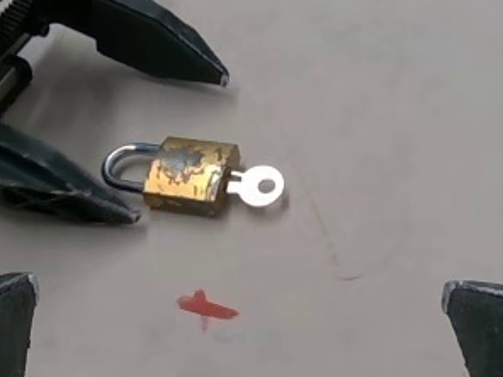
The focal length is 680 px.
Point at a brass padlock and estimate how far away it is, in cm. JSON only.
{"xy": [194, 175], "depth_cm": 19.7}
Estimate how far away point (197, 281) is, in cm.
18.2
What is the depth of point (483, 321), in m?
0.09
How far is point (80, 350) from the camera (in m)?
0.17
